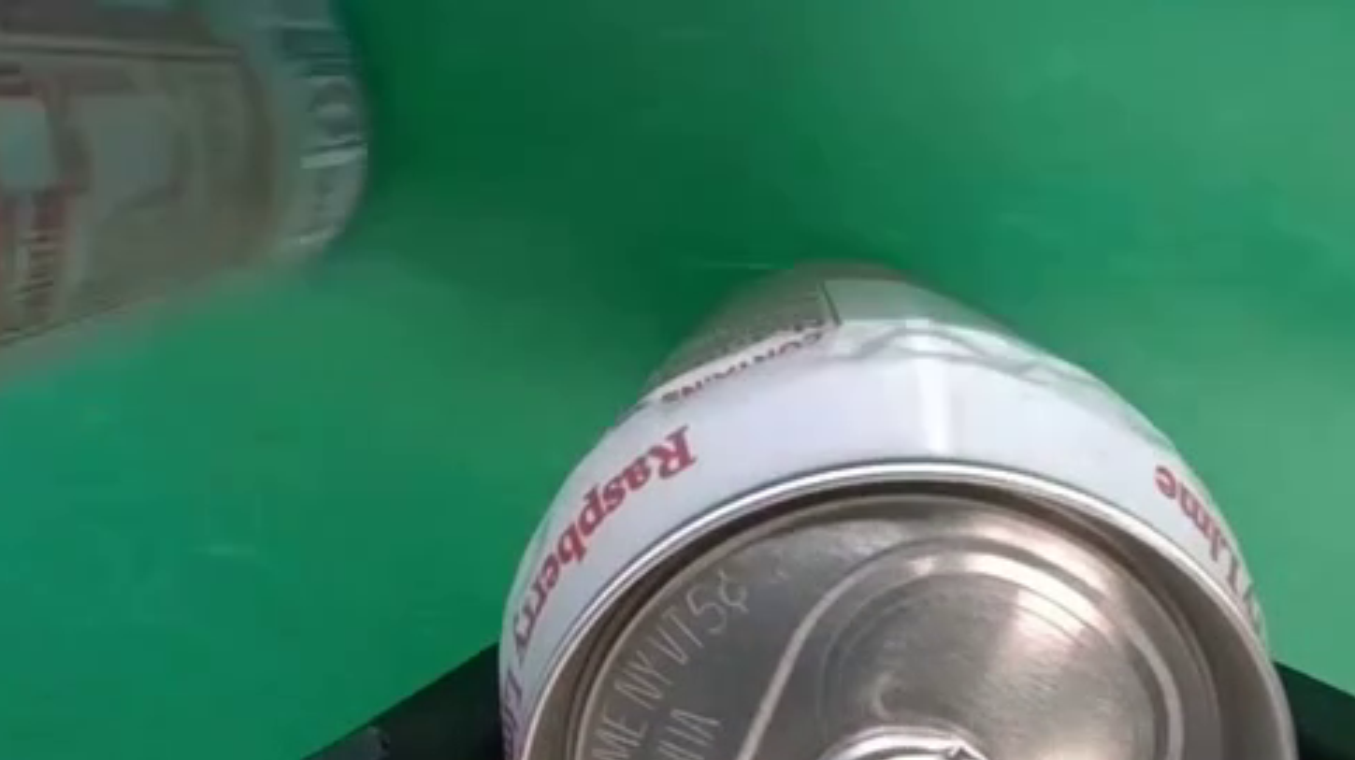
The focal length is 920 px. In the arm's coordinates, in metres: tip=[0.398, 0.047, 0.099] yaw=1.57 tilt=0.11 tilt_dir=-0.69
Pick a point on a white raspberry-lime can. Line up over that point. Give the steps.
White raspberry-lime can: pixel (904, 727)
Spot straight below the gripper: (882, 662)
Gap right in the picture: about 0.000 m
Gap up in the picture: about 0.018 m (measured in the arm's xy plane; from this camera angle, the point appears below the landing spot)
Picture right, in the arm's axes = (cos(yaw), sin(yaw)) = (cos(1.57), sin(1.57)) = (0.001, 1.000)
Picture up, in the arm's axes = (-sin(yaw), cos(yaw)) = (-1.000, 0.001)
Move = gap right * picture right + gap up * picture up = 0.000 * (0.001, 1.000) + 0.018 * (-1.000, 0.001) = (-0.018, 0.000) m
New position = tip + move = (0.398, 0.047) + (-0.018, 0.000) = (0.380, 0.047) m
Length of the move = sqrt((-0.018)^2 + 0.000^2) = 0.018 m
Already lined up (within 0.02 m)? 0.018 < 0.02, so yes
